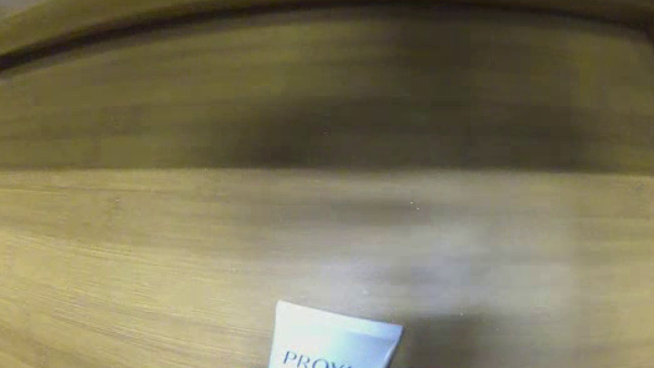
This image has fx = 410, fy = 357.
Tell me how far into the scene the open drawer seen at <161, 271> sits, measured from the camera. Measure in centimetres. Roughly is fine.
17 cm
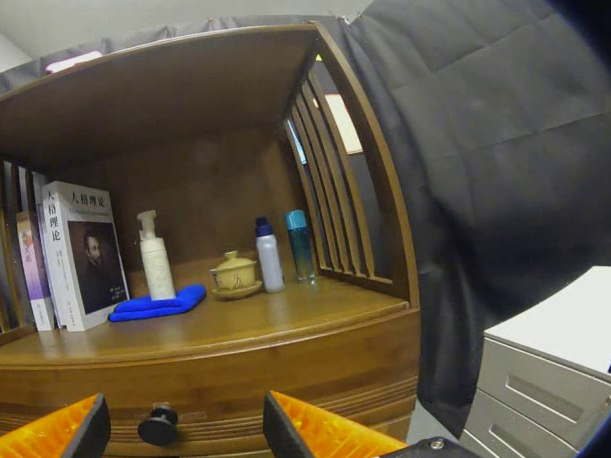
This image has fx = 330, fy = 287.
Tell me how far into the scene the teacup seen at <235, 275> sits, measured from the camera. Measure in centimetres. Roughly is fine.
51 cm
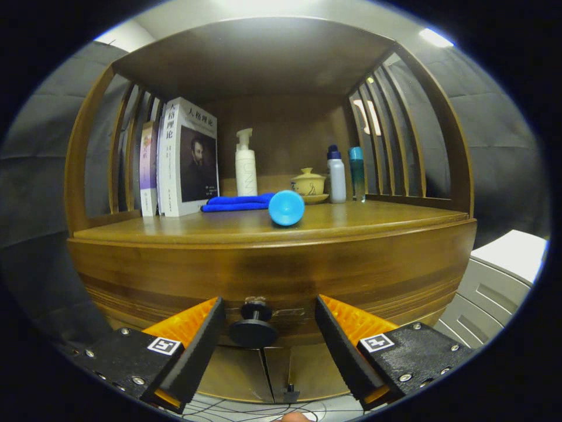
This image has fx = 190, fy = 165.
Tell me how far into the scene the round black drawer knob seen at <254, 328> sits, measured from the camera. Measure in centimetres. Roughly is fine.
11 cm
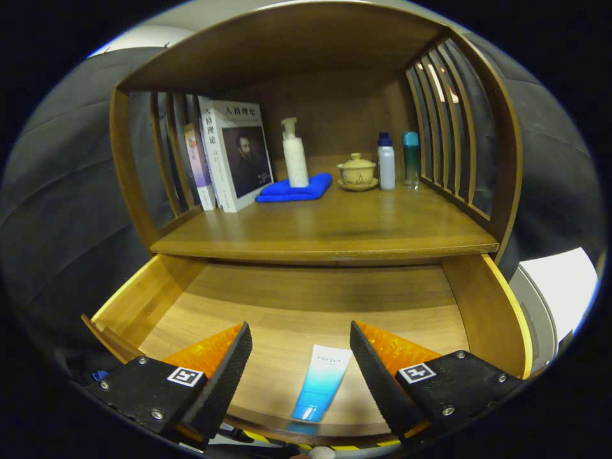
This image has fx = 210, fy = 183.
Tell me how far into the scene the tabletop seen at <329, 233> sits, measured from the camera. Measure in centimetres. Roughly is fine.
26 cm
